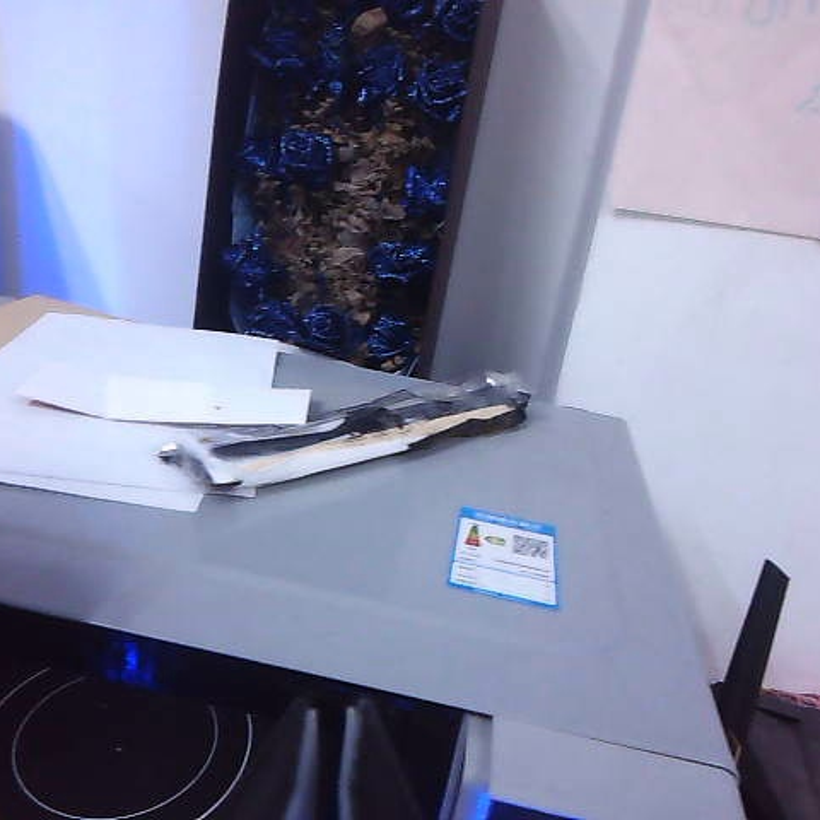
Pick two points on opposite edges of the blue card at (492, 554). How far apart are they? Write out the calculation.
Real size ≈ 4.5 cm
Edges: (452, 546), (556, 568)
Size in pixels = sqrt((556 - 452)^2 + (568 - 546)^2) = 106 px
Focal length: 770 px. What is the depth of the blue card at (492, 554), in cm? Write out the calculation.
Depth = focal length * real size / size in pixels = 770 * 4.5 / 106 = 32.7 cm
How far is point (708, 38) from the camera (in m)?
0.524
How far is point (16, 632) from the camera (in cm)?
26.3
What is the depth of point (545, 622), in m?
0.294
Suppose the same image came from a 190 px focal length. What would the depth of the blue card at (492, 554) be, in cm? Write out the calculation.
Depth = focal length * real size / size in pixels = 190 * 4.5 / 106 = 8.1 cm
